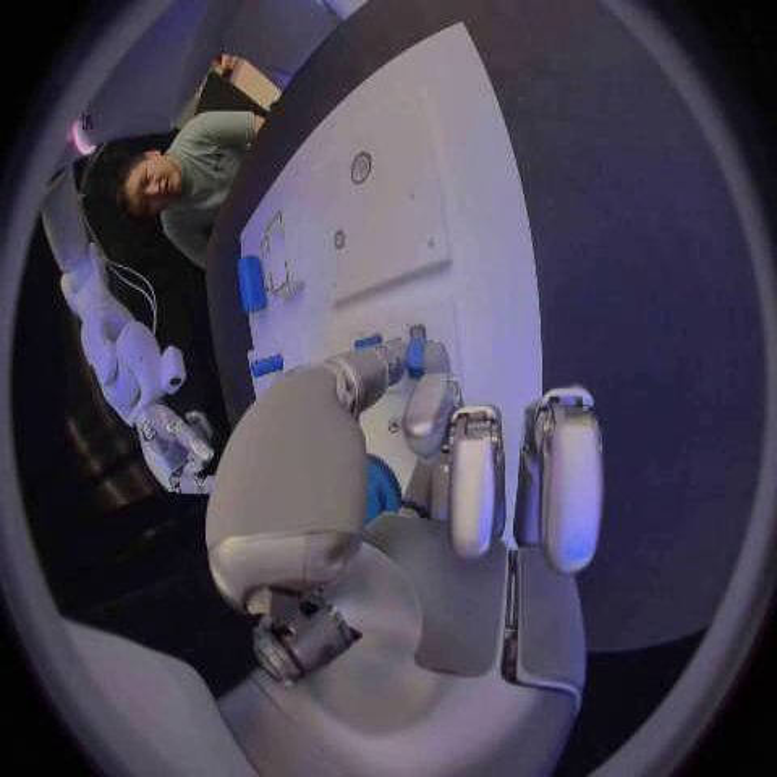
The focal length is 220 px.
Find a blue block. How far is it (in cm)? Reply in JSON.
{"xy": [250, 267], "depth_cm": 22.6}
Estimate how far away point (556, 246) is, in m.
0.093
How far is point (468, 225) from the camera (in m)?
0.116
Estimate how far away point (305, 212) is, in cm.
18.1
